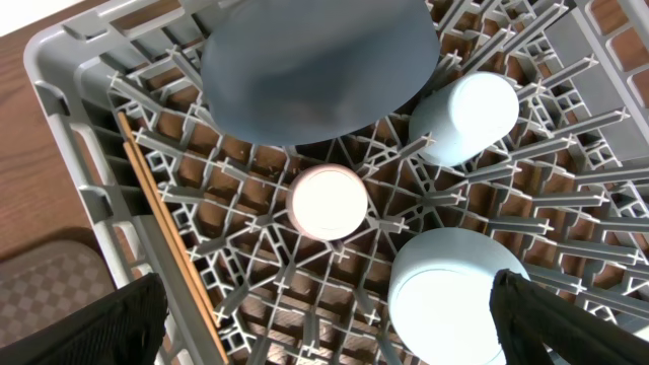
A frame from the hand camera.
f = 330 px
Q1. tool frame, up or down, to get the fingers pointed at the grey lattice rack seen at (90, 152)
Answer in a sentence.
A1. To aim directly at the grey lattice rack seen at (90, 152), the end effector must shift, in its own frame, down.

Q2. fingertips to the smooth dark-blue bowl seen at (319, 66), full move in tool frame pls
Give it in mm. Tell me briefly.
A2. Looks like 2 mm left, 51 mm up and 150 mm forward.

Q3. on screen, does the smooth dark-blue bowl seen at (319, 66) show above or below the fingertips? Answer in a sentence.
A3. The smooth dark-blue bowl seen at (319, 66) appears above the fingertips in the shot.

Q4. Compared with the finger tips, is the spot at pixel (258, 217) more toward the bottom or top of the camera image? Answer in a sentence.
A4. The spot at pixel (258, 217) is closer to the top edge than the finger tips.

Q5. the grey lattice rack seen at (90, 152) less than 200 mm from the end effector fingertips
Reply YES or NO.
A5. NO.

